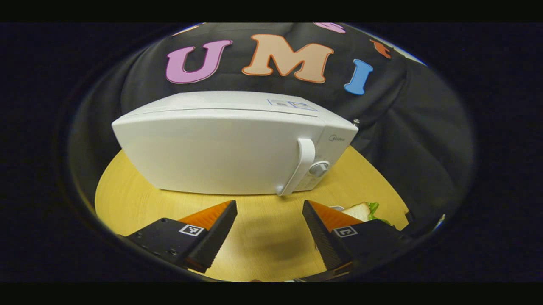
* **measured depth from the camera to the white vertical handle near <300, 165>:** 20.6 centimetres.
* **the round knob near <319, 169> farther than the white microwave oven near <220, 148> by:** 6.6 centimetres.
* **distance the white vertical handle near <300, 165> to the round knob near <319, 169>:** 7.1 centimetres.
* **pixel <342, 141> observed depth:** 21.3 centimetres.
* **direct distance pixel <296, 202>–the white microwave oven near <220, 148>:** 24.3 centimetres.
